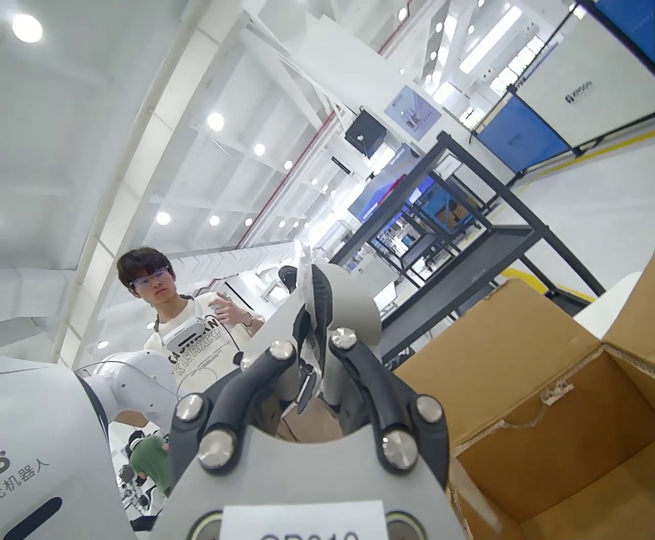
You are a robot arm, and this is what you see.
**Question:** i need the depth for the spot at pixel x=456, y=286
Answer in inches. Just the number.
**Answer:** 31.2

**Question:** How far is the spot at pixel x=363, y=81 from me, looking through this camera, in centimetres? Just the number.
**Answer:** 278.5

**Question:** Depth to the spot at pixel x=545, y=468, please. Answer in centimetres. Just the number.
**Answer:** 26.6

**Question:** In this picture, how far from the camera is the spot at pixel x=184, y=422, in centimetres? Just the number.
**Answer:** 7.0

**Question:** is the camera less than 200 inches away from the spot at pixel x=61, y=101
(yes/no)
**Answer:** yes

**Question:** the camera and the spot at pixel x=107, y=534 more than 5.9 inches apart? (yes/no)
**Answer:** yes

